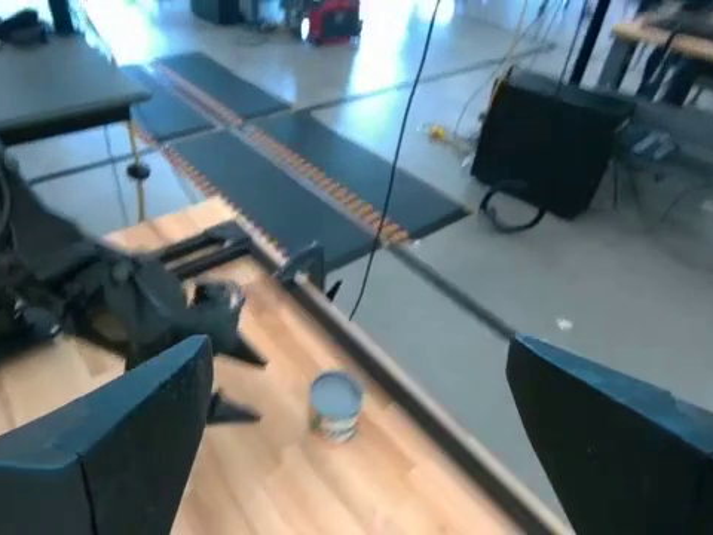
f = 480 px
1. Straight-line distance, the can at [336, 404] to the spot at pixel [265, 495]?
The direct distance between the can at [336, 404] and the spot at pixel [265, 495] works out to 12 centimeters.
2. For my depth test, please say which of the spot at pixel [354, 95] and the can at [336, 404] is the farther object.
Of the spot at pixel [354, 95] and the can at [336, 404], the more distant from the viewpoint is the spot at pixel [354, 95].
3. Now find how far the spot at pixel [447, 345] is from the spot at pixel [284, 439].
The actual distance between the spot at pixel [284, 439] and the spot at pixel [447, 345] is close to 134 centimeters.
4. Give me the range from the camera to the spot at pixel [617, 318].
The spot at pixel [617, 318] sits 205 centimeters from the camera.
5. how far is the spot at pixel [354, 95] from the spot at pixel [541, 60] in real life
The estimated distance from the spot at pixel [354, 95] to the spot at pixel [541, 60] is 158 centimeters.
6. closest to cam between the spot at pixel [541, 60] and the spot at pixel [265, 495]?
Of the spot at pixel [541, 60] and the spot at pixel [265, 495], nearest the camera position is the spot at pixel [265, 495].
